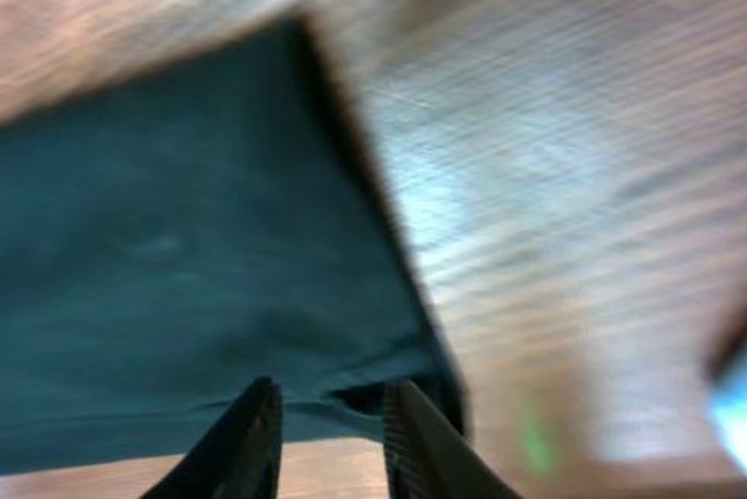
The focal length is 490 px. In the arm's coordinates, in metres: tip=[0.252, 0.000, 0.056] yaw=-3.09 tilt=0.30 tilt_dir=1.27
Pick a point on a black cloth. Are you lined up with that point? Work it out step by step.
Black cloth: pixel (128, 257)
Where the gripper would land: (352, 217)
Error right in the image ≈ -0.069 m
Error up in the image ≈ -0.017 m
Image right, in the arm's axes = (cos(yaw), sin(yaw)) = (cos(-3.09), sin(-3.09)) = (-0.999, -0.052)
Image up, in the arm's axes = (-sin(yaw), cos(yaw)) = (0.052, -0.999)
Move = error right × image right + error up × image up = -0.069 × (-0.999, -0.052) + (-0.017) × (0.052, -0.999) = (0.068, 0.021) m
Goal = tip + move = (0.252, 0.000) + (0.068, 0.021) = (0.320, 0.021) m
Distance to move = √(0.068² + 0.021²) = 0.071 m
Lined up (within 0.02 m)? 0.071 ≥ 0.02, so no
